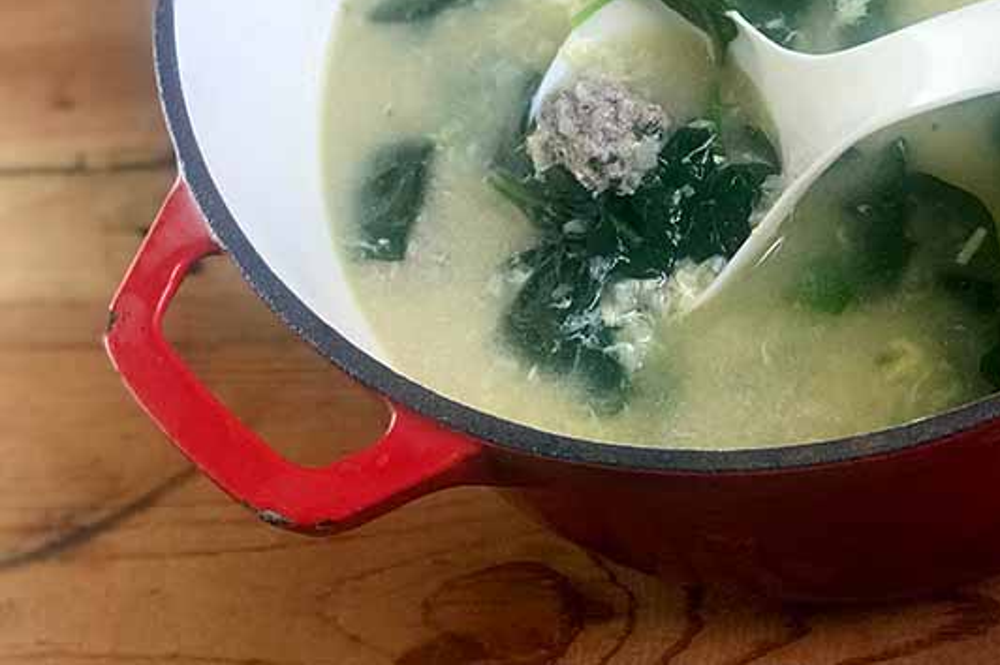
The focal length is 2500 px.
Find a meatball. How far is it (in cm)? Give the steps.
Pixel: (600, 136)
Opposite edges: (536, 130), (662, 141)
Apparent span = √((662 − 536)² + (141 − 130)²) = 126 px
True span ≈ 3.3 cm
Depth = focal length × true span ÷ apparent span = 2500 × 3.3 ÷ 126 = 65.5 cm
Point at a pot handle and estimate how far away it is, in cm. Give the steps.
Pixel: (243, 448)
Opposite edges: (115, 297), (393, 508)
Apparent span = √((393 − 115)² + (508 − 297)²) = 349 px
True span ≈ 8.0 cm
Depth = focal length × true span ÷ apparent span = 2500 × 8.0 ÷ 349 = 57.3 cm
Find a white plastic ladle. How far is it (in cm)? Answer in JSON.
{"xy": [908, 68], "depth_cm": 60.2}
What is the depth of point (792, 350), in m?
0.633
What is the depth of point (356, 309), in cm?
67.8
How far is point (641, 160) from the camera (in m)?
0.657
